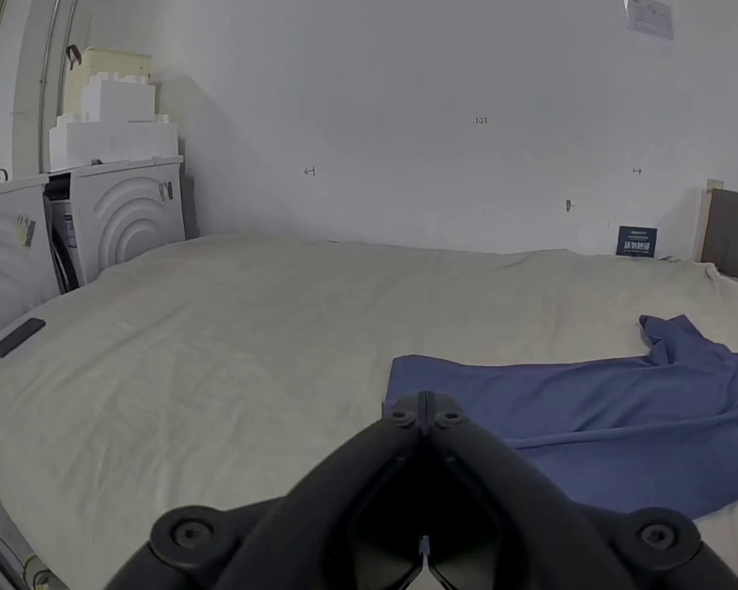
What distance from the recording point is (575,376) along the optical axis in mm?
444

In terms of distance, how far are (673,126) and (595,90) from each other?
358mm

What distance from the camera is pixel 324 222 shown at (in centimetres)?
131.8

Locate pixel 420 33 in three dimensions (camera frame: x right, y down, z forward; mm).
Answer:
(151, -915, 944)

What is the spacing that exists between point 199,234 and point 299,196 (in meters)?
0.60

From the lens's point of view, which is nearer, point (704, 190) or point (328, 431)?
point (328, 431)

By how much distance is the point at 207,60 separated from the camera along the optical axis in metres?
1.19

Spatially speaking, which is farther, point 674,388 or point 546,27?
point 546,27

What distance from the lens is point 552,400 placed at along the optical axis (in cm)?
41.1

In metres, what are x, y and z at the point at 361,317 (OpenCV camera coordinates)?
(-0.015, 0.044, 0.672)

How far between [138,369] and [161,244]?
93.6cm

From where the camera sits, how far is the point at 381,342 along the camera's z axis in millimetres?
585

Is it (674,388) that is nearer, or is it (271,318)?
(674,388)

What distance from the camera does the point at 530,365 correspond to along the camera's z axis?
0.49 metres

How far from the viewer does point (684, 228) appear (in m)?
0.92

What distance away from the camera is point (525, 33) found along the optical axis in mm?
842

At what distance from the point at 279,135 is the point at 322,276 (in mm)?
711

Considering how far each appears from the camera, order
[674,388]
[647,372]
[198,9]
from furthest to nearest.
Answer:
1. [198,9]
2. [647,372]
3. [674,388]

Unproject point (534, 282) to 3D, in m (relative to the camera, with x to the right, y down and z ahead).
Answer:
(0.425, -0.024, 0.806)

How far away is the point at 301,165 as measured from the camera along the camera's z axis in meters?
1.26

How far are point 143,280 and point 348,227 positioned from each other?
760 mm

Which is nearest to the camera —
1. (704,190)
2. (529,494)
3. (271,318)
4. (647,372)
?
(529,494)

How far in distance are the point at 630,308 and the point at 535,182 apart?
2.003 ft
